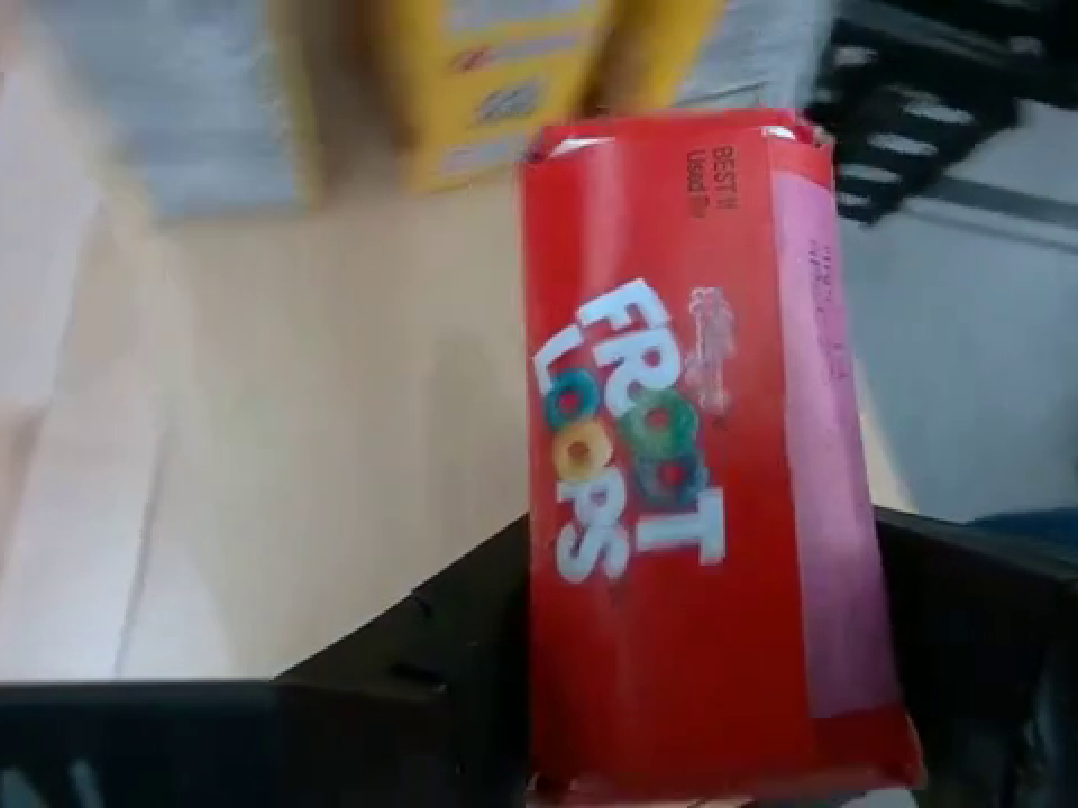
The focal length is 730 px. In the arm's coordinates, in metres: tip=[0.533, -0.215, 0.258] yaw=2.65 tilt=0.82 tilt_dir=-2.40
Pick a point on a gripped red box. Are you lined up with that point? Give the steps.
Gripped red box: at (697, 427)
Spot straight below the gripper: (689, 536)
Offset right in the picture: about -0.014 m
Offset up in the picture: about 0.003 m
Picture right, in the arm's axes = (cos(yaw), sin(yaw)) = (cos(2.65), sin(2.65)) = (-0.882, 0.472)
Picture up, in the arm's axes = (-sin(yaw), cos(yaw)) = (-0.472, -0.882)
Move = offset right * picture right + offset up * picture up = -0.014 * (-0.882, 0.472) + 0.003 * (-0.472, -0.882) = (0.011, -0.009) m
New position = tip + move = (0.533, -0.215) + (0.011, -0.009) = (0.544, -0.224) m
Distance to move = sqrt(0.011^2 + (-0.009)^2) = 0.014 m
Lined up (within 0.02 m)? 0.014 < 0.02, so yes
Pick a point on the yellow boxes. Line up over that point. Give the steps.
Yellow boxes: at (504, 81)
Spot straight below the gripper: (689, 536)
Offset right in the picture: about -0.029 m
Offset up in the picture: about 0.120 m
Picture right, in the arm's axes = (cos(yaw), sin(yaw)) = (cos(2.65), sin(2.65)) = (-0.882, 0.472)
Picture up, in the arm's axes = (-sin(yaw), cos(yaw)) = (-0.472, -0.882)
Move = offset right * picture right + offset up * picture up = -0.029 * (-0.882, 0.472) + 0.120 * (-0.472, -0.882) = (-0.031, -0.120) m
New position = tip + move = (0.533, -0.215) + (-0.031, -0.120) = (0.502, -0.335) m
Distance to move = sqrt((-0.031)^2 + (-0.120)^2) = 0.124 m
Lined up before moving (within 0.02 m)? 0.124 >= 0.02, so no
